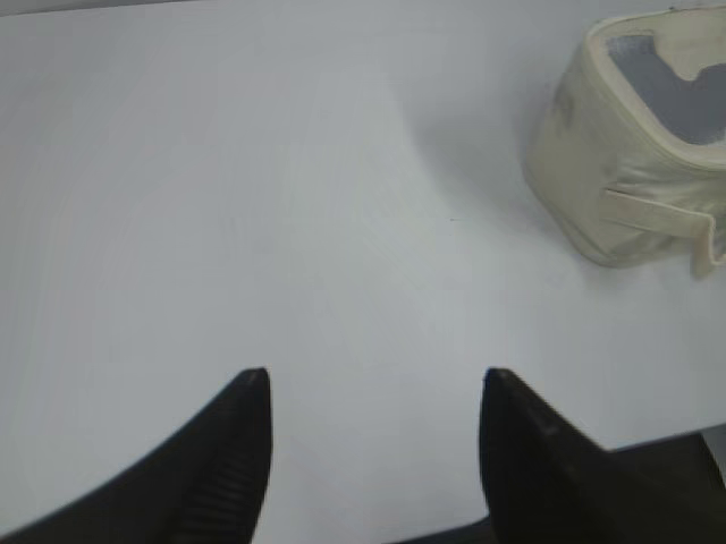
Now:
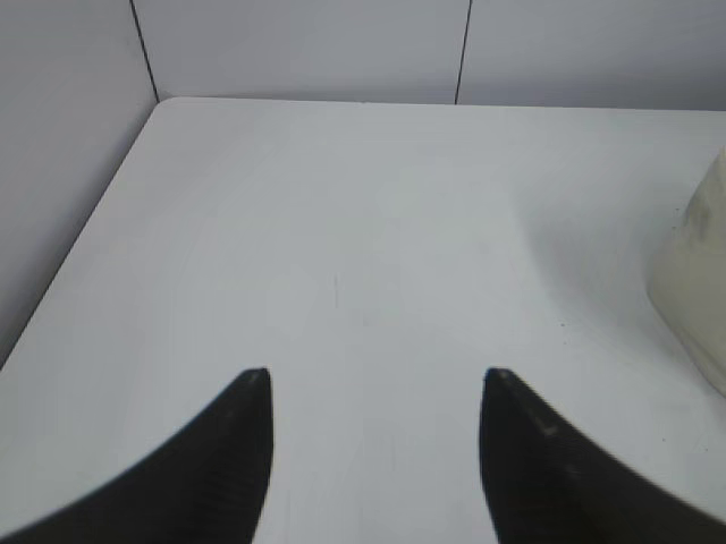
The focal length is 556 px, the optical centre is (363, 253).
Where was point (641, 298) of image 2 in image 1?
[518, 180]
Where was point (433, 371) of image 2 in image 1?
[340, 288]
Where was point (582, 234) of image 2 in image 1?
[461, 121]
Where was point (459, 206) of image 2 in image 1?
[340, 108]
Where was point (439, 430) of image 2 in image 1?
[354, 344]
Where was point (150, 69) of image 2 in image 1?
out of view
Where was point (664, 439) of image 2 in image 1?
[546, 310]
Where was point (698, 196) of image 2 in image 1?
[563, 89]
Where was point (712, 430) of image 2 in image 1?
[585, 293]
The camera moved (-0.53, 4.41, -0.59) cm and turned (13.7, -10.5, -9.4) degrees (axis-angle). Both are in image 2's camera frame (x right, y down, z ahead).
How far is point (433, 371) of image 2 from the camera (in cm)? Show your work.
Match in image 1: (340, 288)
Lens distortion: small
Without the rotation = (340, 288) rotated by (-13.7, 10.5, 9.4) degrees = (427, 431)
Parallax in y = 431 - 371 = 60 px
Pixels from centre = 431 - 253 = 178 px
Depth = (focal length * move down - pixels from centre * move ahead) / parallax = (556 * 4.41 - 178 * (-0.59)) / 60 = (2451.96 - (-105.02)) / 60 = 2556.98 / 60 = 42.6 cm
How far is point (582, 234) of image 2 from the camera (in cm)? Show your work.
Match in image 1: (461, 121)
Lens distortion: small
Without the rotation = (461, 121) rotated by (-13.7, 10.5, 9.4) degrees = (577, 280)
Parallax in y = 280 - 234 = 46 px
Pixels from centre = 280 - 253 = 27 px
Depth = (focal length * move down - pixels from centre * move ahead) / parallax = (556 * 4.41 - 27 * (-0.59)) / 46 = (2451.96 - (-15.93)) / 46 = 2467.89 / 46 = 53.6 cm
